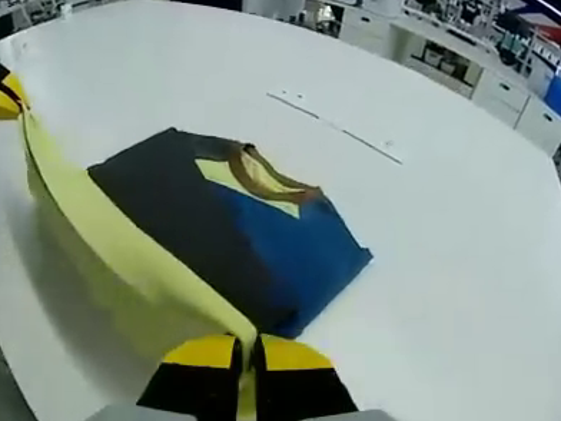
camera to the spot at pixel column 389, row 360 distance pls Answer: Roughly 246 millimeters from the viewpoint.
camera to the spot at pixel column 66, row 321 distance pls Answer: Roughly 210 millimeters from the viewpoint.
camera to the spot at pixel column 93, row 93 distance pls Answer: Roughly 479 millimeters from the viewpoint.
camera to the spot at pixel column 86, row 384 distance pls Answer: Roughly 179 millimeters from the viewpoint.
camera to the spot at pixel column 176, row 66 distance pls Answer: Roughly 604 millimeters from the viewpoint.
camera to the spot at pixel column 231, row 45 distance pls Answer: Roughly 754 millimeters from the viewpoint.
